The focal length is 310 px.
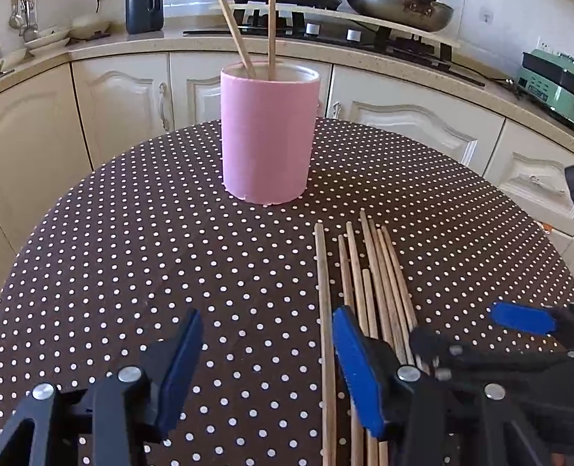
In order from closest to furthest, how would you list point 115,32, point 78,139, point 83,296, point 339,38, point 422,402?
point 422,402 < point 83,296 < point 339,38 < point 78,139 < point 115,32

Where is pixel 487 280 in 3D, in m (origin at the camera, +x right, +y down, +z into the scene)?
(0.178, 0.040, 0.227)

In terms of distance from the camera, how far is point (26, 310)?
15.5 centimetres

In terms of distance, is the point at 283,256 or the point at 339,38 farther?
the point at 339,38

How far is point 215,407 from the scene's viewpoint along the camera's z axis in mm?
138

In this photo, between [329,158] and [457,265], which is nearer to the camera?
[457,265]

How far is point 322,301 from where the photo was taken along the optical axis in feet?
0.635

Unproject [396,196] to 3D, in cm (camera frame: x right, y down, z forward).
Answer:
(11.4, -3.8, 30.3)

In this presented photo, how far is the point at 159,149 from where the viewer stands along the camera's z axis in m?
0.331

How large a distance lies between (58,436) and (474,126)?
75.7cm

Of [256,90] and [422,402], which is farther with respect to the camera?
[256,90]

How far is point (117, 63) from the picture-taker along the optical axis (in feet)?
2.194

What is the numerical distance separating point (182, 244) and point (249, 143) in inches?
3.73

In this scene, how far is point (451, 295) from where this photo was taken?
21.1cm

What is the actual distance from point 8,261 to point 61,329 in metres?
0.858

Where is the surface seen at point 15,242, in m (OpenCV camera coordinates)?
(-0.829, 0.027, 0.667)

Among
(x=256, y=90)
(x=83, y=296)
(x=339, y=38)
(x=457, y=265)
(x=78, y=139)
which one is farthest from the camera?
(x=78, y=139)

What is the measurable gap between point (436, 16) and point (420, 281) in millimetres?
736

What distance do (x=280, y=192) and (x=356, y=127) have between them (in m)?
0.235

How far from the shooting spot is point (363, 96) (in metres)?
0.605

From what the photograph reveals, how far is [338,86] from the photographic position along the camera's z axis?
60.4 cm

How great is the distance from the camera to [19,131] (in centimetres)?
58.8

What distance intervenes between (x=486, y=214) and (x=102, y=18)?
170.6cm
